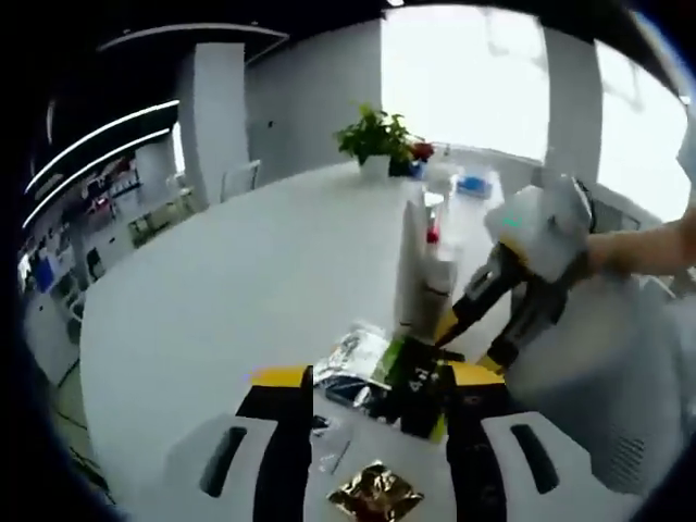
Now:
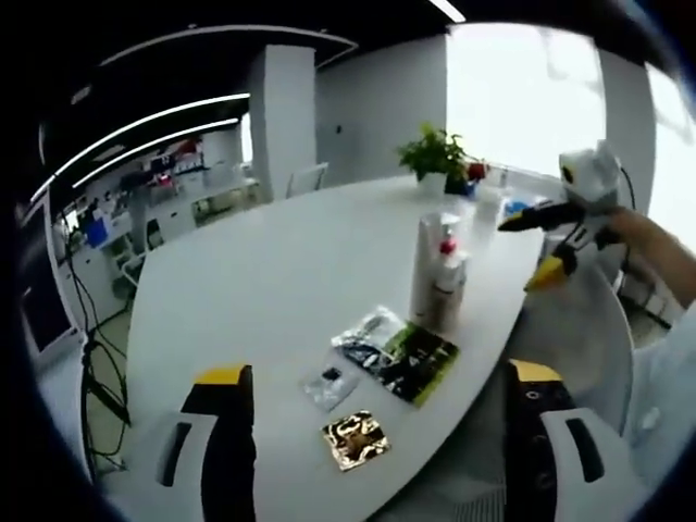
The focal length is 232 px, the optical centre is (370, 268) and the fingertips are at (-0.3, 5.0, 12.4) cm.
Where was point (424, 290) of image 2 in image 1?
[412, 293]
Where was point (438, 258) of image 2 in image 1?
[426, 250]
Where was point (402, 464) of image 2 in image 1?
[442, 510]
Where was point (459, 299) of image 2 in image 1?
[451, 297]
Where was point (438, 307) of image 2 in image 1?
[432, 311]
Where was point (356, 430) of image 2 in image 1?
[374, 489]
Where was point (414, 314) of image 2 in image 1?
[399, 324]
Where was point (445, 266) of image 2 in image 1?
[436, 261]
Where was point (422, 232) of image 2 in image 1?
[409, 219]
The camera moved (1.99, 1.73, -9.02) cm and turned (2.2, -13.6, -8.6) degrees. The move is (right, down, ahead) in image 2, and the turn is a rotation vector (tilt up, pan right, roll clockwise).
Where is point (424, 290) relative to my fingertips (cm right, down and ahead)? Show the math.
Same point in image 1: (412, 293)
Lens distortion: small
Corrected for the turn = (412, 293) rotated by (-2.2, 13.6, 8.6) degrees = (467, 315)
Shift in x = 467 − 424 = 43 px
Pixels from centre = 467 − 370 = 97 px
Depth = (focal length × move right − pixels from centre × move ahead) / shift = (232 × 1.99 − 97 × (-9.02)) / 43 = (461.68 − (-874.94)) / 43 = 1336.62 / 43 = 31.1 cm
Right of the camera ≈ 7.4 cm
Down from the camera ≈ 3.1 cm
Offset = (right, down, depth) − fingertips = (7.4, 3.1, 31.1) − (-0.3, 5.0, 12.4) = (7.7, -1.9, 18.7) cm
Between the fingers? no
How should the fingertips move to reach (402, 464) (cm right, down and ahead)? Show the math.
Same point in image 1: (442, 510)
Lens distortion: too large to triangulate
Depth ≈ 17.6 cm
Right of the camera ≈ 3.4 cm
Down from the camera ≈ 20.7 cm
Offset = (right, down, depth) − fingertips = (3.4, 20.7, 17.6) − (-0.3, 5.0, 12.4) = (3.7, 15.7, 5.2) cm
Between the fingers? no
